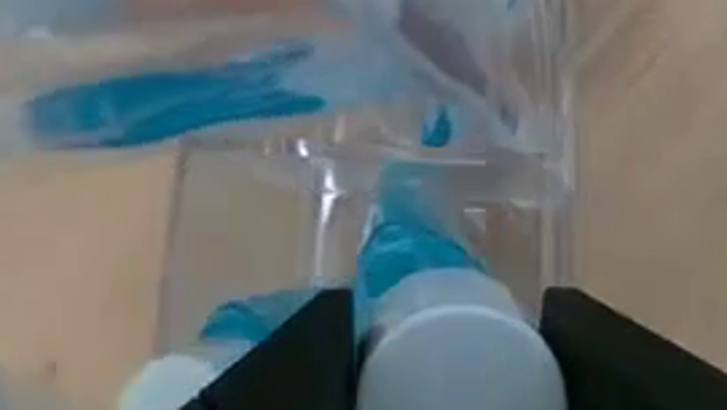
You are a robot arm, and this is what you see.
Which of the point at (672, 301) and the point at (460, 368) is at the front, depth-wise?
The point at (460, 368) is nearer.
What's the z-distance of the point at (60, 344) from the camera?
The depth is 23.7 centimetres.
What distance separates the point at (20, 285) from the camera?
24.1 centimetres or so.
